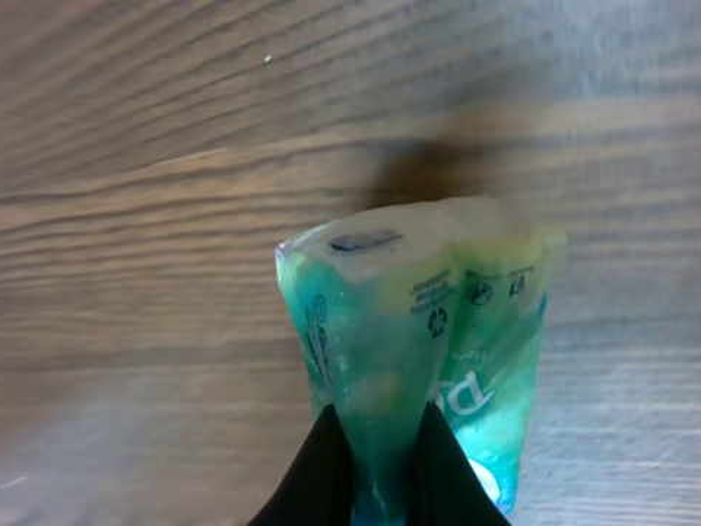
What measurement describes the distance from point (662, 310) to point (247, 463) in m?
0.174

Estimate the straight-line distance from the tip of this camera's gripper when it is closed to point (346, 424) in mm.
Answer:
19

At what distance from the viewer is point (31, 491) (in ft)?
0.855

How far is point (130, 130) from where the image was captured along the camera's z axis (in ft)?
0.573

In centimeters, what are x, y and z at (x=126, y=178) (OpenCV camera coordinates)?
(-8.4, -3.2, 18.2)

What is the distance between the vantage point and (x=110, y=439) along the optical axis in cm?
23.0

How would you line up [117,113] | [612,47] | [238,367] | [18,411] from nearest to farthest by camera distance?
[612,47] → [117,113] → [238,367] → [18,411]

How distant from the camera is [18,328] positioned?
0.222 metres

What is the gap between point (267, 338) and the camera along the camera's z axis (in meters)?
0.186

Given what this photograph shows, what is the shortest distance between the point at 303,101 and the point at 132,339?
126mm

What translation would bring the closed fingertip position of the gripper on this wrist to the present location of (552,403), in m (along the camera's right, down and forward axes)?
(0.068, 0.015, 0.067)

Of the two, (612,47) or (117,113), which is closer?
(612,47)

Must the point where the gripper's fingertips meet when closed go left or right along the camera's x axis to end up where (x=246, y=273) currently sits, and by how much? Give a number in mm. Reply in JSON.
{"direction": "left", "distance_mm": 42}

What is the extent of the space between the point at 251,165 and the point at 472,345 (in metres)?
0.099

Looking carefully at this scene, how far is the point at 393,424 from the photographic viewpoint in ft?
0.248

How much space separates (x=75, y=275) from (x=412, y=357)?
17.8 cm

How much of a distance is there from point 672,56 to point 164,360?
208 millimetres

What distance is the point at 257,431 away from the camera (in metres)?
0.203

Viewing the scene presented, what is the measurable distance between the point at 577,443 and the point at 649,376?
0.035m

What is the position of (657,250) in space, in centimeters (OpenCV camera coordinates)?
(9.2, -0.4, 13.8)

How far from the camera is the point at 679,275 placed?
138 mm

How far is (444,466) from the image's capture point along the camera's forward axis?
6.7 centimetres

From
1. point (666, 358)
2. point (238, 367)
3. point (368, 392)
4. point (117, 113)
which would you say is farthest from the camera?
point (238, 367)

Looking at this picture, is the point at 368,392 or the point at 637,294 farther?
the point at 637,294

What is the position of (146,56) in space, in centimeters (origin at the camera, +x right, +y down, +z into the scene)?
(-7.0, -7.1, 16.4)

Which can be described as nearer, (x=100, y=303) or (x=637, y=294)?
(x=637, y=294)

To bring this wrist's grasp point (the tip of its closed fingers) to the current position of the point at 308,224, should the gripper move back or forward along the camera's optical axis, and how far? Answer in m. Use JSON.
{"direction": "forward", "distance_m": 0.072}
